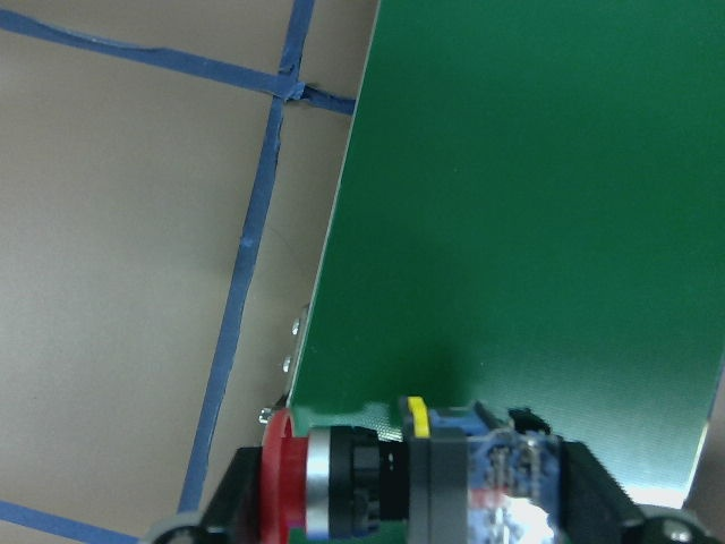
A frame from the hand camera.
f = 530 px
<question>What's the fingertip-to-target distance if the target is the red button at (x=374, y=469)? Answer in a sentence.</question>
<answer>The red button at (x=374, y=469) sits 2.7 cm from the gripper's fingertips.</answer>
